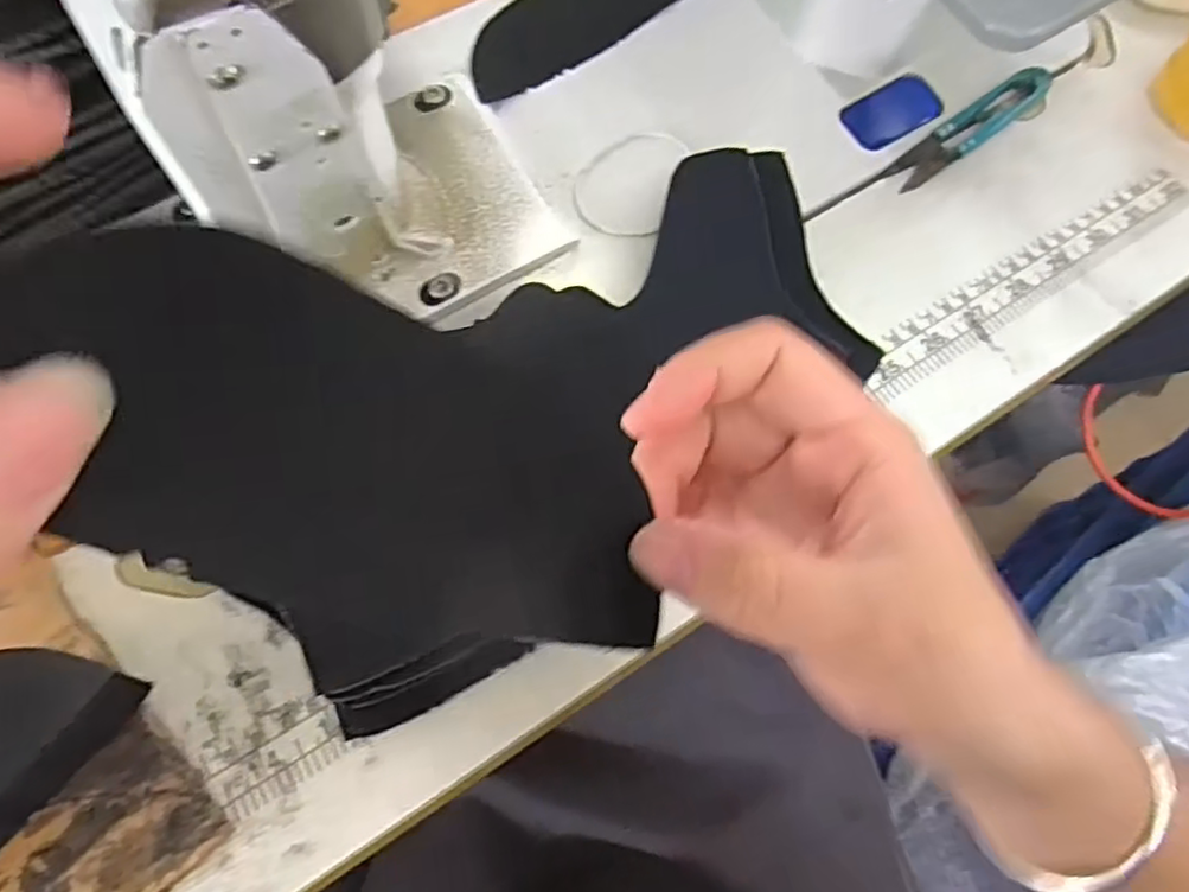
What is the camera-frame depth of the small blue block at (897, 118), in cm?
38.0
